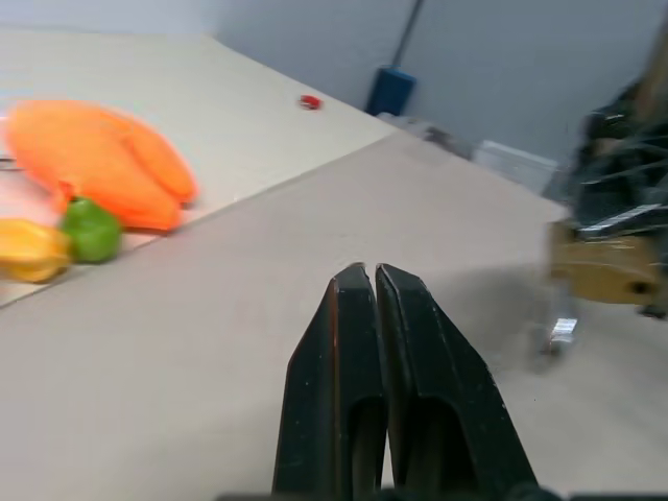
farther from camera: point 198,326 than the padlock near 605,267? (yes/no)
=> Yes
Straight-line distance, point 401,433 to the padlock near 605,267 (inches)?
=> ~2.8 inches
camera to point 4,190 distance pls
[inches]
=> ~9.3 inches
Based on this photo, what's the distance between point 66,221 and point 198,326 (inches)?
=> ~3.4 inches
